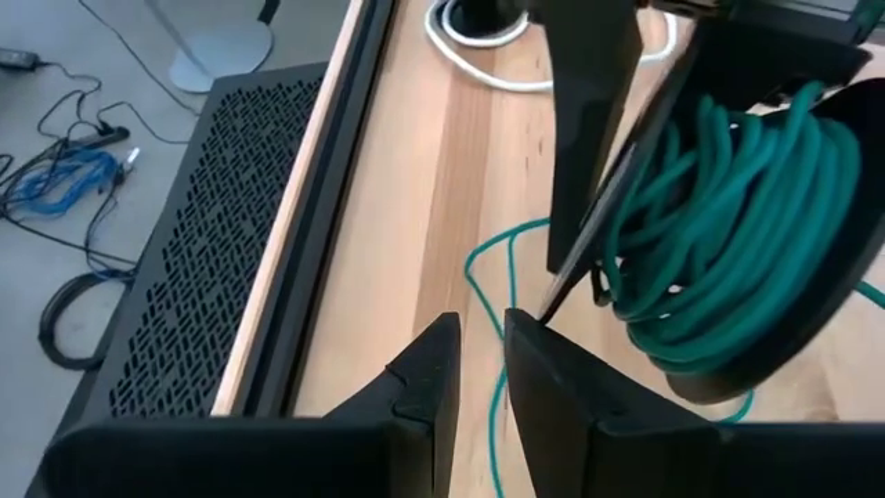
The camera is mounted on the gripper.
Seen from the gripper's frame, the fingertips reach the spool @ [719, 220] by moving 3.6 cm to the right, 3.5 cm up and 2.3 cm back.
